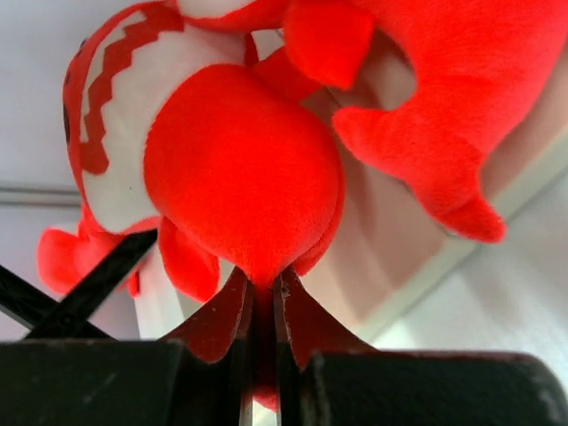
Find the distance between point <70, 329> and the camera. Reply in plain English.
The distance from the camera to point <70, 329> is 29.3 centimeters.
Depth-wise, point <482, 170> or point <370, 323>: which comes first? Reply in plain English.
Comparing how far point <482, 170> and point <370, 323> are from the camera, the nearer is point <482, 170>.
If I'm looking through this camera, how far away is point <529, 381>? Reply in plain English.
Seen from the camera, point <529, 381> lies at a depth of 3.3 centimeters.
